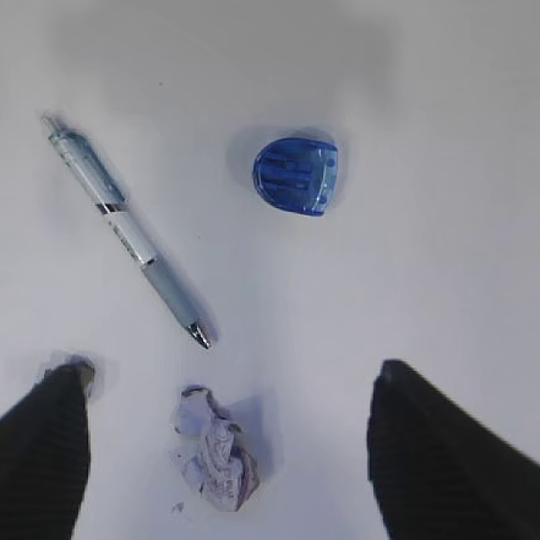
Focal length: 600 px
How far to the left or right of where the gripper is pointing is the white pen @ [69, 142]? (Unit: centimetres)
Left by 7.7 cm.
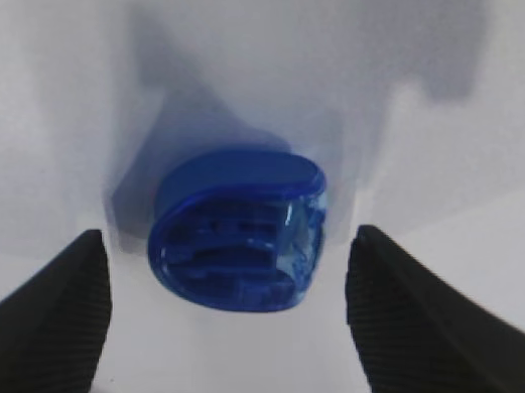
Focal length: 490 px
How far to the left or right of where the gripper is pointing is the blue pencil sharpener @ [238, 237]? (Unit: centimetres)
Right by 0.3 cm.
